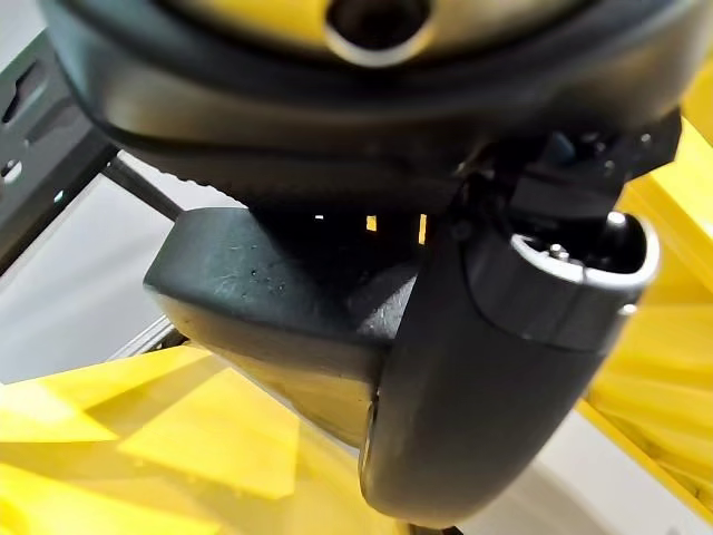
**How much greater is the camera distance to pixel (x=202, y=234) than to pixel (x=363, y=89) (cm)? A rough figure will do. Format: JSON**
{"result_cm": 5}

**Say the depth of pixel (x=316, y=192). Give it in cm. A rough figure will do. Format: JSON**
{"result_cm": 7}

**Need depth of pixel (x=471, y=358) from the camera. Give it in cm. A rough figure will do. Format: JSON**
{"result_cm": 6}

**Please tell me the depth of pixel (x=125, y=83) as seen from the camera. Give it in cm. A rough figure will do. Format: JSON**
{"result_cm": 5}

